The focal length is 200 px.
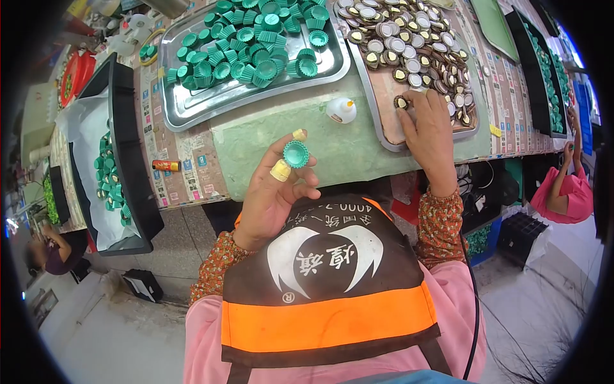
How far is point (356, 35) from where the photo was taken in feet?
0.791

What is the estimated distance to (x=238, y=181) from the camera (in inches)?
13.39

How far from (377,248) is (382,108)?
228 mm

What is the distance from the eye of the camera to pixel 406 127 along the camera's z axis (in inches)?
10.73

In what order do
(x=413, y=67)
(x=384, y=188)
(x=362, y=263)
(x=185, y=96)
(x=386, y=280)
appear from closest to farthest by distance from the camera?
(x=386, y=280)
(x=362, y=263)
(x=413, y=67)
(x=185, y=96)
(x=384, y=188)

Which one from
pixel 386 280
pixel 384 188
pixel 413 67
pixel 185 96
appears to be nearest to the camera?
pixel 386 280

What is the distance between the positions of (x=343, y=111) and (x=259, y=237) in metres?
0.209

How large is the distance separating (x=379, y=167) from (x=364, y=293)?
0.218 meters

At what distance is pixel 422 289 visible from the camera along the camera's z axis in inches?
7.54

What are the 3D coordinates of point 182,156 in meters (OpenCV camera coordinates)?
(-0.255, -0.072, 0.332)

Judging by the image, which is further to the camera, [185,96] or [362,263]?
[185,96]

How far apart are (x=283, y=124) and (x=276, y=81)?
0.272 ft

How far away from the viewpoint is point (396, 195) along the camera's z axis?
117.6cm

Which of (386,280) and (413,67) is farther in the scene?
(413,67)

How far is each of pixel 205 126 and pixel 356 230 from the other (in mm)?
318

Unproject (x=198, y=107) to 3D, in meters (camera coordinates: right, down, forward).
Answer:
(-0.207, -0.160, 0.303)

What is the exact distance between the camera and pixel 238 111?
308 mm

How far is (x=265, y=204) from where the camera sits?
9.31 inches

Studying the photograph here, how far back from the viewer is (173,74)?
0.867ft

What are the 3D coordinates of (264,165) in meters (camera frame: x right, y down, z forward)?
(-0.058, -0.035, 0.254)

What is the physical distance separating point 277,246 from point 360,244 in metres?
0.112

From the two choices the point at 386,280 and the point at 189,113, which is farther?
the point at 189,113

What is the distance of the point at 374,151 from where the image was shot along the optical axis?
32.3cm
